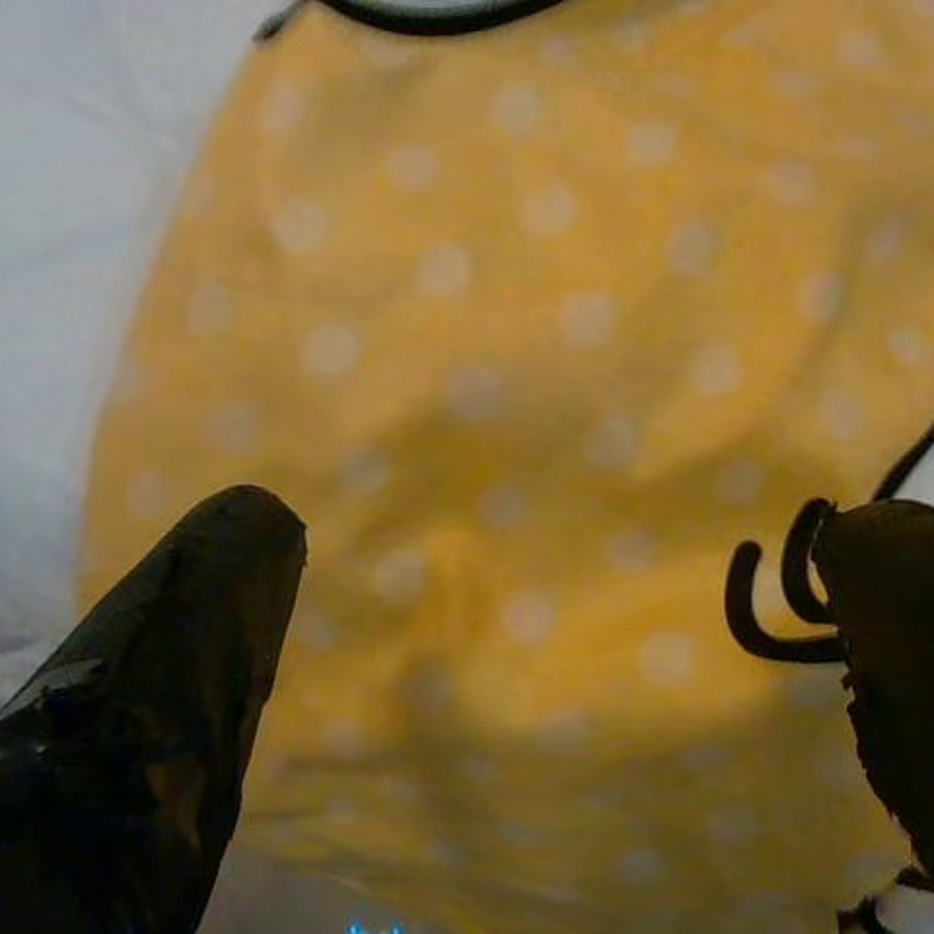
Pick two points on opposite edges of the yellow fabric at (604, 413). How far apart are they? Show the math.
Physical span ≈ 16.9 cm
Edge pixels: (150, 278), (870, 492)
Span in the image = √((870 − 150)² + (492 − 278)²) = 751 px
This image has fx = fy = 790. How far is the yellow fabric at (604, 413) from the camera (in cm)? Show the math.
Depth = focal length × physical span ÷ span in the image = 790 × 16.9 ÷ 751 = 17.8 cm
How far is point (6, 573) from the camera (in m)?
0.209
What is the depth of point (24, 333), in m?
0.205
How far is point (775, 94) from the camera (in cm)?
19.2
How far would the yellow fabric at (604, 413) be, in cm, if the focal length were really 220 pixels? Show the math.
Depth = focal length × physical span ÷ span in the image = 220 × 16.9 ÷ 751 = 5.0 cm
